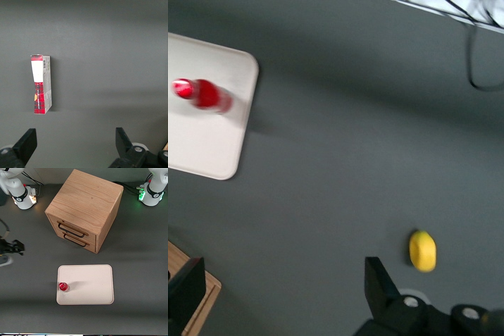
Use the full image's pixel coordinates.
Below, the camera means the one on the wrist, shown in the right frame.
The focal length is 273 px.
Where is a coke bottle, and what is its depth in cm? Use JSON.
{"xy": [202, 94], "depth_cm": 42.7}
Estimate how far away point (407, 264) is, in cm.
62.3
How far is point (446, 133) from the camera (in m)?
0.579
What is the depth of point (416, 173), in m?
0.591
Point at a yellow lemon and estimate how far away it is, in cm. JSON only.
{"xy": [422, 251], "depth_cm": 57.0}
